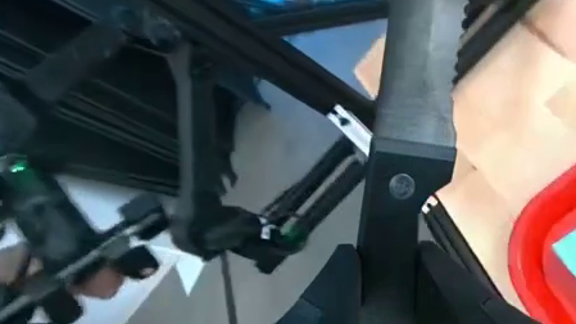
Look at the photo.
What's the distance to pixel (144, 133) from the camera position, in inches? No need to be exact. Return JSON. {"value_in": 107}
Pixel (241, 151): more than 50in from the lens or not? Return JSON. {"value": true}
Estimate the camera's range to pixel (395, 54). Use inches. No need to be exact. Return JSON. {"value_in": 4}
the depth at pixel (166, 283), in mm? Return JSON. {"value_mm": 2850}
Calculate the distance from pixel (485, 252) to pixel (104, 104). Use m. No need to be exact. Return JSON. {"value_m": 2.60}
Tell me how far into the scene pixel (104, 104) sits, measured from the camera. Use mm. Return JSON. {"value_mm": 2613}
